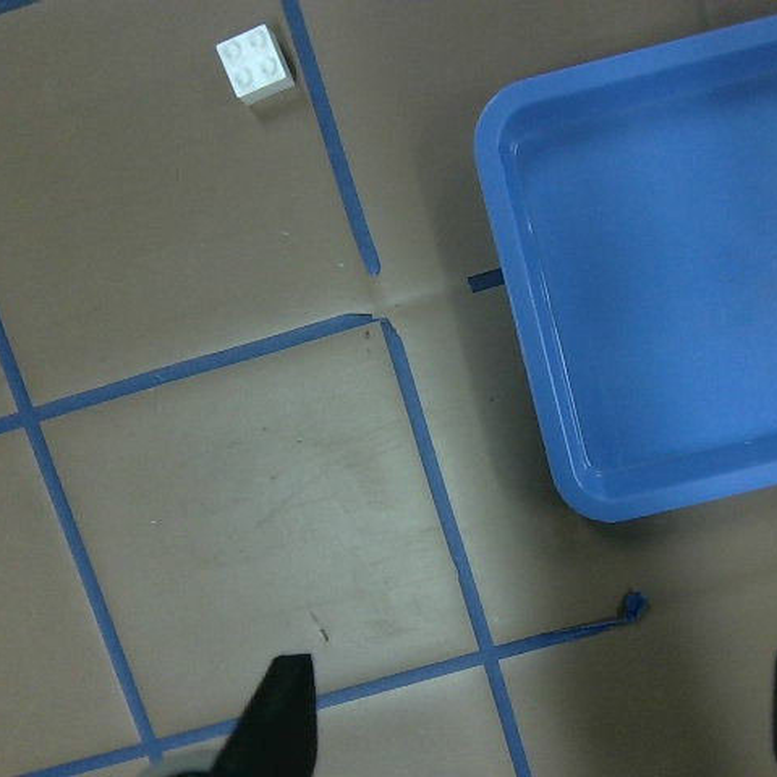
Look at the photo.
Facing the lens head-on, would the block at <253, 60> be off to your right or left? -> Right.
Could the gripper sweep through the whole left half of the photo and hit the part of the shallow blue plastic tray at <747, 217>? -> No.
